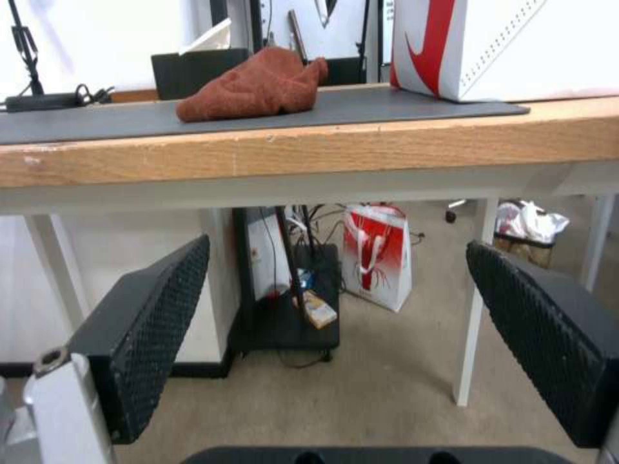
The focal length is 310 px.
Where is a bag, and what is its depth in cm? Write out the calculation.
Location: (377, 261)
Edges: (342, 258), (411, 258)
Size in the image = 411 - 342 = 69 px
Actual size: about 31.8 cm
Distance from the camera = focal length * actual size / size in the image = 310 * 31.8 / 69 = 142.9 cm
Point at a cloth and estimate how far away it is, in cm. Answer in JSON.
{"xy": [271, 84], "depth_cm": 28.6}
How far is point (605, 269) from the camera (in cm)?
146.8
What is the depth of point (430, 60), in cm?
32.5
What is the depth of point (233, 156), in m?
0.227
